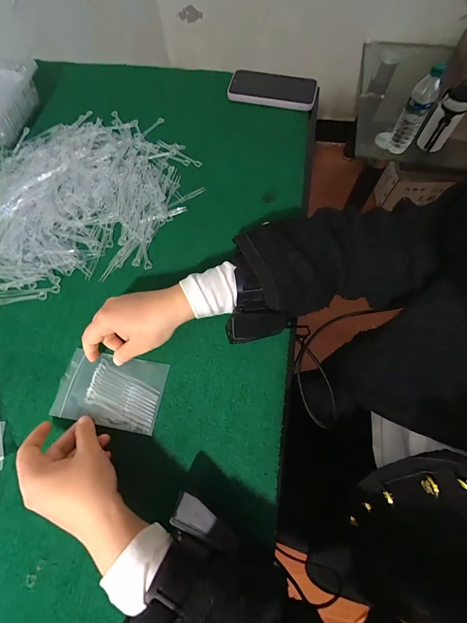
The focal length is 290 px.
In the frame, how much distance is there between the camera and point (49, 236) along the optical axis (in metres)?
0.42

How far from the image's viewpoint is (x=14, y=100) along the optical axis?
466 millimetres

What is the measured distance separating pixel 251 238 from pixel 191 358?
16.3cm

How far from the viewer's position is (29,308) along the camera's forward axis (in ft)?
1.26

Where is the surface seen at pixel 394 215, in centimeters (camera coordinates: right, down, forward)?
(17.9, -10.6, 31.6)

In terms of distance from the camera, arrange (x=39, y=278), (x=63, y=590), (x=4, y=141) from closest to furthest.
1. (x=63, y=590)
2. (x=39, y=278)
3. (x=4, y=141)

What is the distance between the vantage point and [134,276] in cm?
40.1

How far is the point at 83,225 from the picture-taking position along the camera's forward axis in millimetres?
425

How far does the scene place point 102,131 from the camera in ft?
1.62

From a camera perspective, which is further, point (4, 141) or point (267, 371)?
point (4, 141)

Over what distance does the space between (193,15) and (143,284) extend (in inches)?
52.58

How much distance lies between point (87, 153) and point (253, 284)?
38.4cm

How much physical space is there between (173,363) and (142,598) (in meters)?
0.21

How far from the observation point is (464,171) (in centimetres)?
88.9

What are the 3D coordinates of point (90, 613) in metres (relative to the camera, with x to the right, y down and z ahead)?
(-0.136, 0.287, 0.271)

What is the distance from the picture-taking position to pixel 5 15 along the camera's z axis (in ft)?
1.77

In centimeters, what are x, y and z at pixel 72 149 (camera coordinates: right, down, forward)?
(-26.7, -26.9, 47.4)

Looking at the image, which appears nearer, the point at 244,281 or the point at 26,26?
the point at 244,281

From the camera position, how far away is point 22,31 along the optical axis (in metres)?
0.57

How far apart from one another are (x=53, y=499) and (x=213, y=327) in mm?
224

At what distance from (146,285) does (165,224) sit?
10.0 cm

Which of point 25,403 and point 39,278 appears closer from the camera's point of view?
point 25,403

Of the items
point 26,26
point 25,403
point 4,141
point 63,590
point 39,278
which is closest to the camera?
point 63,590
